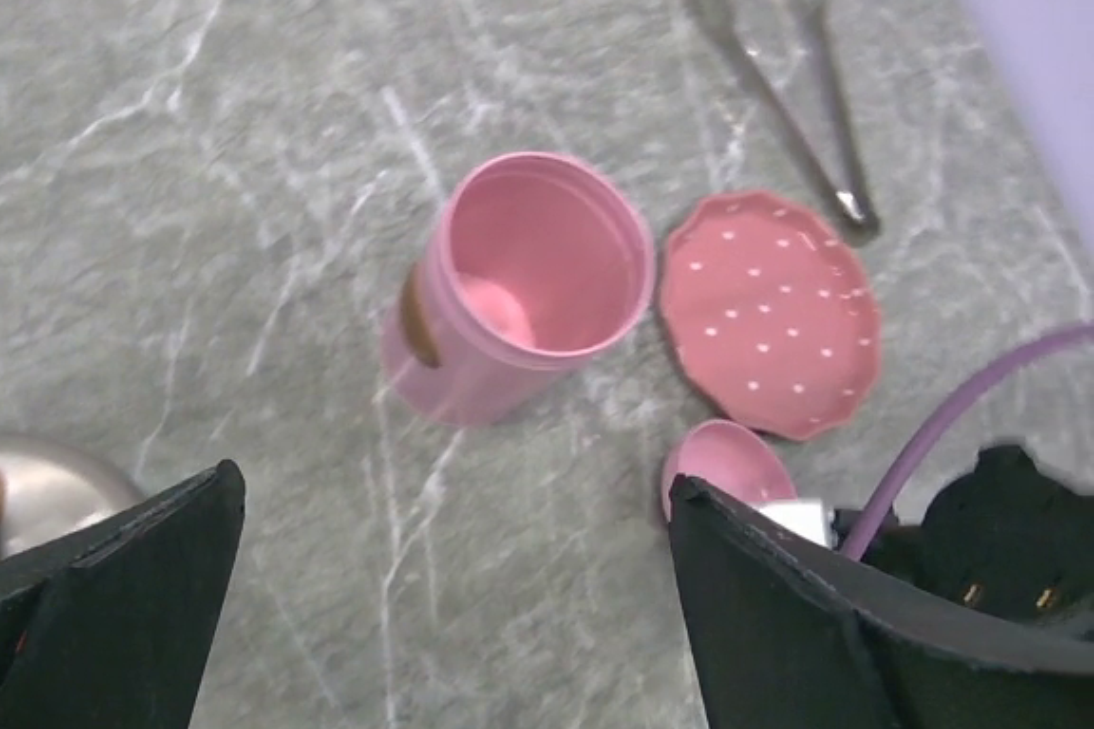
Judging by the image, how wide do you think the pink speckled plate @ <766, 304> is in centimeters?
Answer: 19.1cm.
Depth to the small pink bowl @ <720, 452>, please. Report lengths in centimeters.
Answer: 52.4cm.
I want to know how far the pink speckled plate @ <766, 304> is from the camera. Report lengths in centimeters.
Answer: 56.9cm.
